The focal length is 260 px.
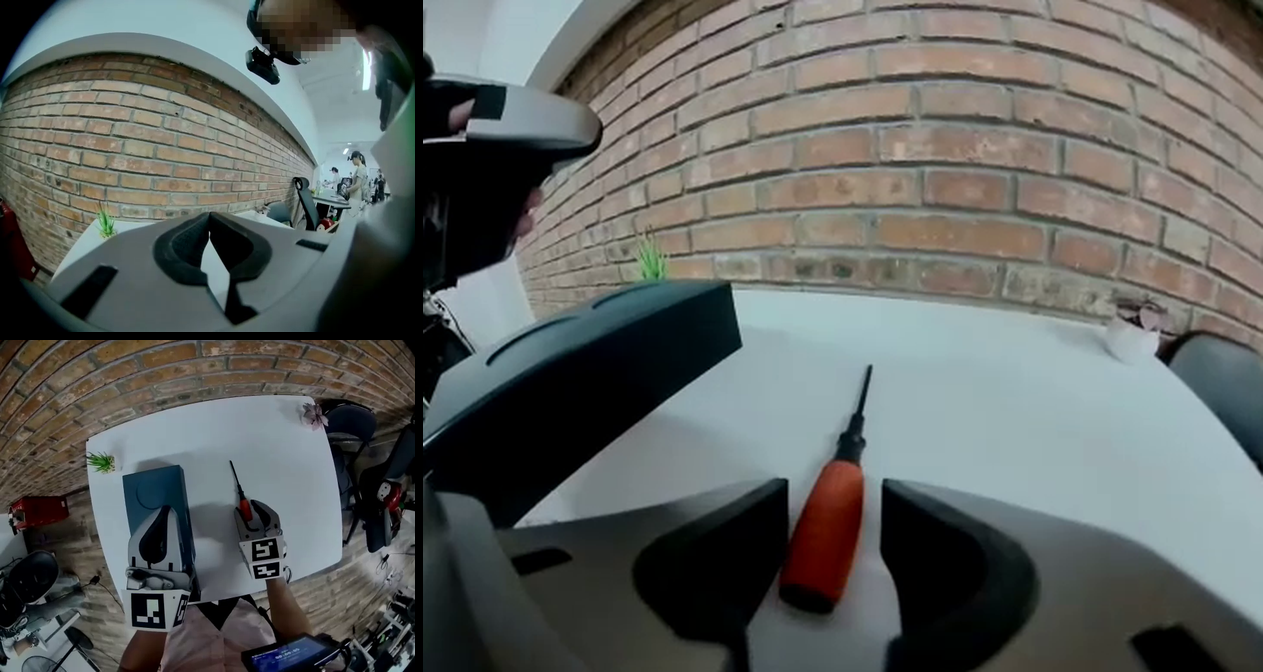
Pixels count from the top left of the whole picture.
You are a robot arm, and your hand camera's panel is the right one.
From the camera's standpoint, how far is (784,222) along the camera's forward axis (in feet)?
1.244

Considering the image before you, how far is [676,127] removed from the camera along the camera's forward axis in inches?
13.98

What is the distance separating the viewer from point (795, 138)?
0.323 m

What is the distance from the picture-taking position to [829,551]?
0.076 metres

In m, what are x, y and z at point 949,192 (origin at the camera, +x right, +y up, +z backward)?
(0.135, 0.183, -0.300)

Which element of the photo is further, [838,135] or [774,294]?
[774,294]

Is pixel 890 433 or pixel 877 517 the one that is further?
pixel 890 433

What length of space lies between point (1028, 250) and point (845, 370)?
0.293 m

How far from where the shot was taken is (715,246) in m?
0.432

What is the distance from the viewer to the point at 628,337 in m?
0.135

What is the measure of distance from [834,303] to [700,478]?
28.2 centimetres

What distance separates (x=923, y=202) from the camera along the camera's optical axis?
1.035 ft

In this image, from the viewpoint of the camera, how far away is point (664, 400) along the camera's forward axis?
6.52 inches

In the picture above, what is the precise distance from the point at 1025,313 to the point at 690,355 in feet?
1.323

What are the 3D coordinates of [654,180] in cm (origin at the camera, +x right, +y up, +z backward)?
(-37.5, 31.9, -41.2)

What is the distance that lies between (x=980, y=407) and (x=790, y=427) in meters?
0.128
